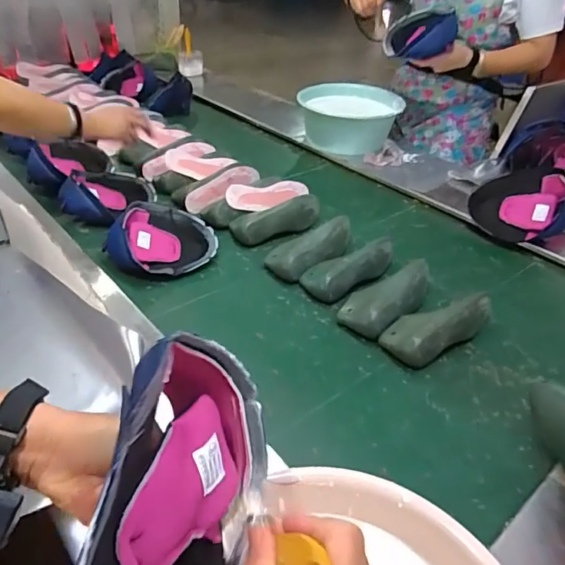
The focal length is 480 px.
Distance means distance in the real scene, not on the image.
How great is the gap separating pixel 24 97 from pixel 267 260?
0.55m

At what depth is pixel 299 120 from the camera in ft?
5.69

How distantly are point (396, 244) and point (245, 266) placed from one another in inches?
14.40

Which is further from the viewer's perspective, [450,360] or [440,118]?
[440,118]

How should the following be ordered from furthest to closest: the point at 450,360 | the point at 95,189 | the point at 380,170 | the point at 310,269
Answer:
the point at 380,170
the point at 95,189
the point at 310,269
the point at 450,360

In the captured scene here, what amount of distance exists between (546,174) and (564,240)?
0.17 meters

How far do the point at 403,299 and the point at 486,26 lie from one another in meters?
1.00

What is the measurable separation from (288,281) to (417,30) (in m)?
0.94

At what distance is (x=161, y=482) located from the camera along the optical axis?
10.70 inches

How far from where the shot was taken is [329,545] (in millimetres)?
225

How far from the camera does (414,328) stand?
0.81 metres

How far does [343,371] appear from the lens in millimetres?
775

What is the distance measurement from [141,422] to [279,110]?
5.496ft

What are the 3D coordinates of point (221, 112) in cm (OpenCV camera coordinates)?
(-22.8, -61.5, 173.3)

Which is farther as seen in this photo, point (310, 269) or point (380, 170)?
point (380, 170)

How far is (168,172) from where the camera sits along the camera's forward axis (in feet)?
3.96

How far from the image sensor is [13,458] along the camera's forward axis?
0.31 meters

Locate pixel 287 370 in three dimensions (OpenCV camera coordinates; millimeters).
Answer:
(5, 140, 755)

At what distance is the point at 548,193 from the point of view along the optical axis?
112.9 cm

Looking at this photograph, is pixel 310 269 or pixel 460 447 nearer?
pixel 460 447

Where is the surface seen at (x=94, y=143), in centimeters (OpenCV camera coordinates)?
(-54.4, -40.1, 134.6)

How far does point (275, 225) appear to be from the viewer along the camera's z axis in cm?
105.9

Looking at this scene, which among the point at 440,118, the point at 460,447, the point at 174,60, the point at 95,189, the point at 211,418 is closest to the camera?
the point at 211,418
